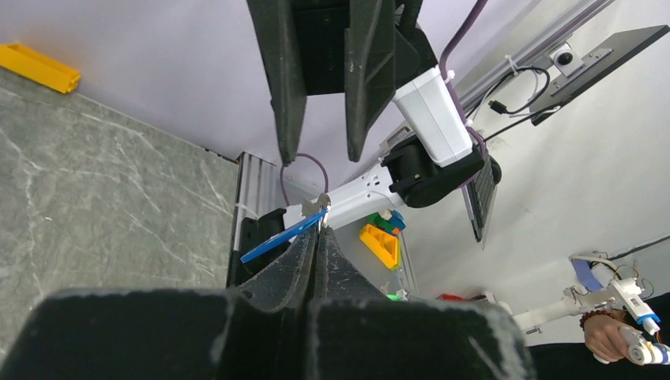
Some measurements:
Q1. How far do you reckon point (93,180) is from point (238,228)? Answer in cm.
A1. roughly 26.2 cm

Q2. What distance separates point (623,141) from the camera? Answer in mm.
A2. roughly 1190 mm

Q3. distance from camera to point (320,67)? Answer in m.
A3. roughly 0.208 m

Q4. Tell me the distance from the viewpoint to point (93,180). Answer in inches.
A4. roughly 22.0 in

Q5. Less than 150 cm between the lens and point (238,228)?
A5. yes

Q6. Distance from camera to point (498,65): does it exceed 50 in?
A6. no

